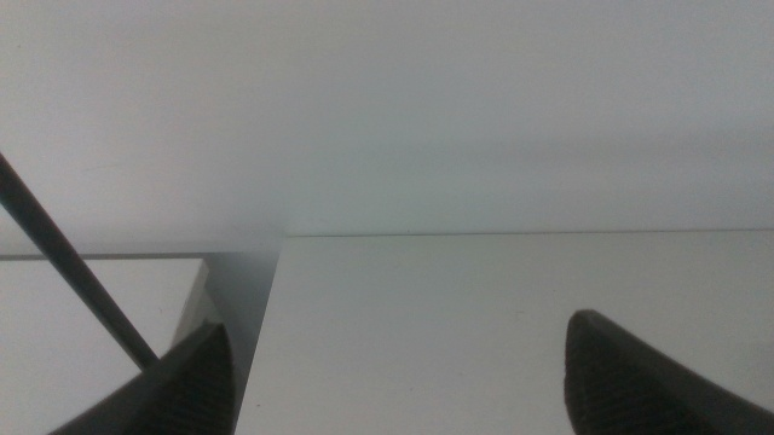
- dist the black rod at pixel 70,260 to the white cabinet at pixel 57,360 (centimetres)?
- 29.4 cm
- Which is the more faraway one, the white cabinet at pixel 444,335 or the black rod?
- the white cabinet
